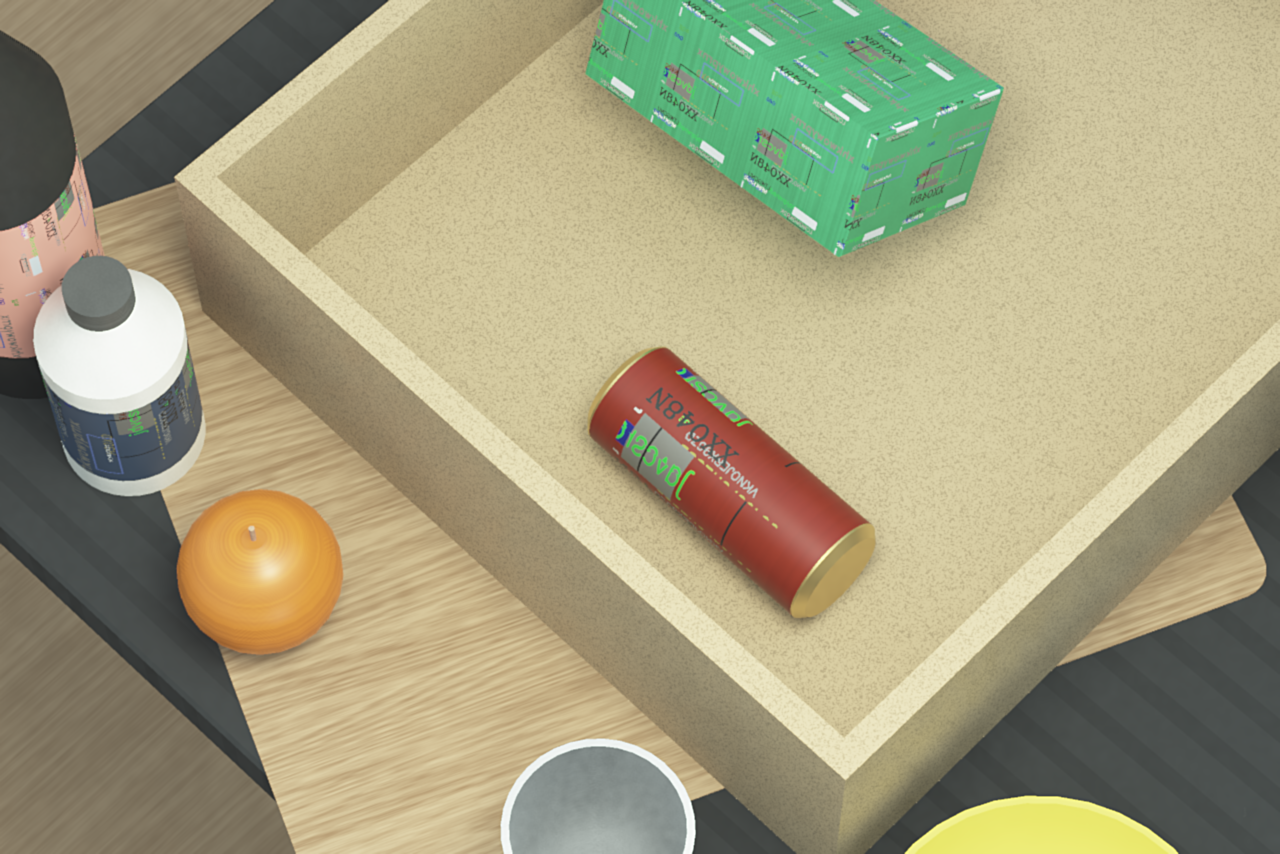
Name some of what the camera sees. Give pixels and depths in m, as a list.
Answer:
- bottle (120,378): 1.628 m
- box (806,106): 1.646 m

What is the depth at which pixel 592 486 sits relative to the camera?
5.623 ft

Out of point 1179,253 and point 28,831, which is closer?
point 1179,253

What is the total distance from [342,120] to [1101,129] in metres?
0.364

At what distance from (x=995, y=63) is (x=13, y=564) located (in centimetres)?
90.6

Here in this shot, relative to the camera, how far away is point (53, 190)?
160.4cm

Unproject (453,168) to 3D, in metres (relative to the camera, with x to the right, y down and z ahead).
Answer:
(-0.088, -0.122, 1.790)

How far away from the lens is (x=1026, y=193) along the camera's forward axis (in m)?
1.785

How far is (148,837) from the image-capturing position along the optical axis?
7.804 feet

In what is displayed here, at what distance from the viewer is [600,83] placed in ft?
5.677

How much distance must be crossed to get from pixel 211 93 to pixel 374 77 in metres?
0.140

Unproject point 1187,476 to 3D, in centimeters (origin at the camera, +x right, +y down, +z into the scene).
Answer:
(23.4, 2.1, 162.5)

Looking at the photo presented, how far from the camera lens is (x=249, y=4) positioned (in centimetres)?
266.4

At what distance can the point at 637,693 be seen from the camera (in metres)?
1.653

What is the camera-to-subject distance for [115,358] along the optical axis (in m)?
1.623

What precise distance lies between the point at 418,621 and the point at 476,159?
0.782ft

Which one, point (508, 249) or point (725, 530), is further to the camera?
point (508, 249)

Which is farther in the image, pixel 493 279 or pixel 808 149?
pixel 493 279
